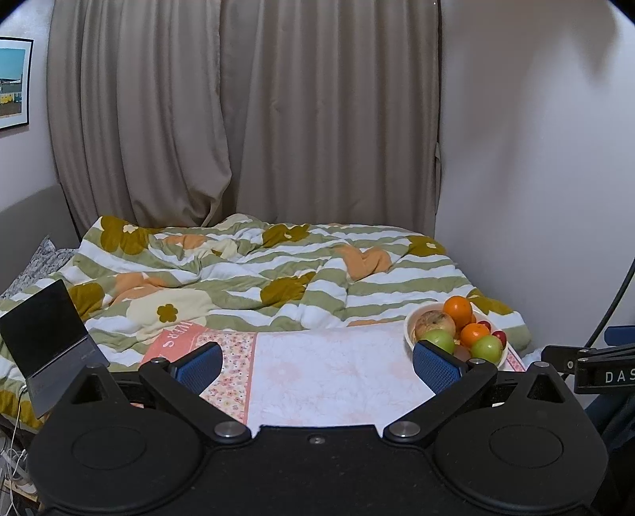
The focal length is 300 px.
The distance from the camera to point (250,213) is 156 cm.
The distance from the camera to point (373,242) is 131 cm.
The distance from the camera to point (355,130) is 139 cm.
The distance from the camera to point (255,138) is 133 cm.
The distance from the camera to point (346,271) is 103 cm.
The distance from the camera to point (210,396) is 40 cm.
